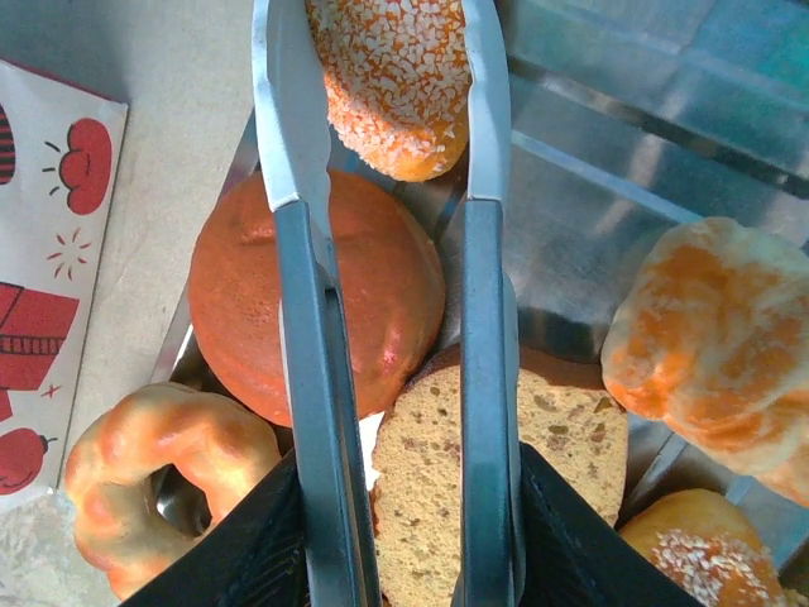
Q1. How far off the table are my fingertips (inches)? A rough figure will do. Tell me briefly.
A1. The tool tip's height over the table is 4 in.

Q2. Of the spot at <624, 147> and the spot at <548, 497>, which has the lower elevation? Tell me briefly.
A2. The one that's lower is the spot at <624, 147>.

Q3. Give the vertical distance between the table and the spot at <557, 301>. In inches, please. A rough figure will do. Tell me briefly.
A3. Relative to the table, the height of the spot at <557, 301> is 0 in.

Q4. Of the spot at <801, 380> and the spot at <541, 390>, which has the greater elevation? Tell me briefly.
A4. Of the spot at <801, 380> and the spot at <541, 390>, the spot at <801, 380> is higher.

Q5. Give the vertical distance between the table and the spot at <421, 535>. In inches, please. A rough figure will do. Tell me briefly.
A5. Relative to the table, the height of the spot at <421, 535> is 1 in.

